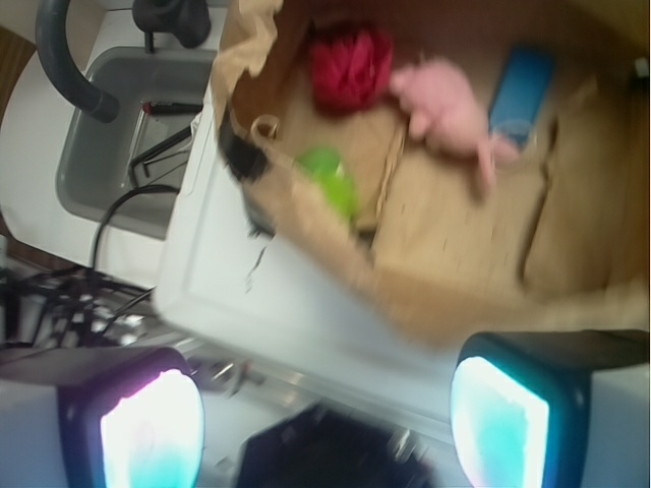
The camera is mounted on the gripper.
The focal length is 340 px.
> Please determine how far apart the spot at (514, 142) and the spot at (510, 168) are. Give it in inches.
The distance from the spot at (514, 142) to the spot at (510, 168) is 0.7 inches.
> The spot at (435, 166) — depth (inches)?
The range from the camera to the spot at (435, 166) is 9.6 inches.
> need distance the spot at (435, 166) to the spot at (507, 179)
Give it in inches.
Straight-line distance, the spot at (435, 166) to the spot at (507, 179): 2.0 inches.
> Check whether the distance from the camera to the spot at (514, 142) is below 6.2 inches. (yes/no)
no
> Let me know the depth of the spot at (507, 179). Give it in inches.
From the viewpoint of this photo, the spot at (507, 179) is 9.1 inches away.
